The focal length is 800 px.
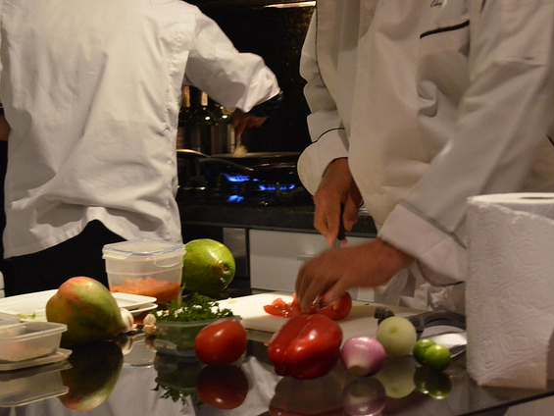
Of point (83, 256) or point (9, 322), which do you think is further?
point (83, 256)

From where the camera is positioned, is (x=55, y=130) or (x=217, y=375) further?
(x=55, y=130)

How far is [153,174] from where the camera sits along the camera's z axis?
2.21 meters

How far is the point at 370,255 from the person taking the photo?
3.66 ft

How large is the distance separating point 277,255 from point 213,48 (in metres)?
0.70

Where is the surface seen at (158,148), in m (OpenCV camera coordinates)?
(-0.33, -0.16, 2.23)

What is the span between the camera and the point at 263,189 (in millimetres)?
2844

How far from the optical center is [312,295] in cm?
112

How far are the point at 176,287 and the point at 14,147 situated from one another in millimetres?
1046

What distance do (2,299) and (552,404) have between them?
915 millimetres

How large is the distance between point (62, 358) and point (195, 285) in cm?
51

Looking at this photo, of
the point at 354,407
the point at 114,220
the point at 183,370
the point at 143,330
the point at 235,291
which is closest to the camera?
the point at 354,407

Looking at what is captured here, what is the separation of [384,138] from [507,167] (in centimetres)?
30

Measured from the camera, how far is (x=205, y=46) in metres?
2.36

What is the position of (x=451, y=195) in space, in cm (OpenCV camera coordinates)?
(24, -2, 112)

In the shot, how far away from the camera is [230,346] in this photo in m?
1.00

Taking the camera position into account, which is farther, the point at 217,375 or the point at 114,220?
the point at 114,220

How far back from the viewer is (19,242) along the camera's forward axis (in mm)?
2207

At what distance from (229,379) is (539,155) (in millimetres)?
600

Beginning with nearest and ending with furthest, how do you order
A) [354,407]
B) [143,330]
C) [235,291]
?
[354,407] → [143,330] → [235,291]

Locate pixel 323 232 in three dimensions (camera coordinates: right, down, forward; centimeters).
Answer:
(8, 4, 146)

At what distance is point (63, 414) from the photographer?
85cm

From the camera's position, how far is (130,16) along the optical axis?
2174 millimetres
